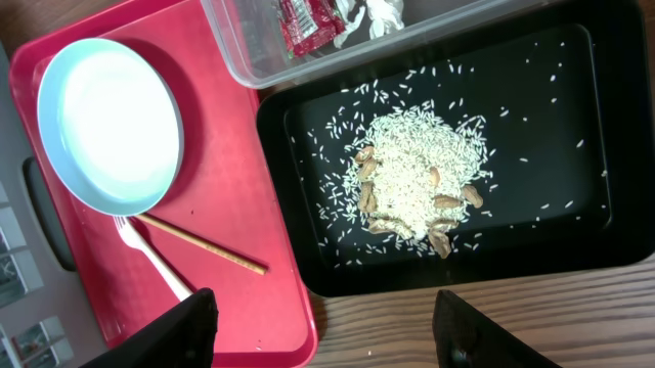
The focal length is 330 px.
[request] Quick one: lateral offset from the jaws to the red tray at (219, 203)?
[reply] left: 11.3 centimeters
[request] Compute the distance from the fingertips to the black tray at (592, 234).
[reply] 27.9 centimeters
[request] how far ahead of the gripper tips is the red tray at (219, 203) along its axis
[reply] 24.0 centimeters
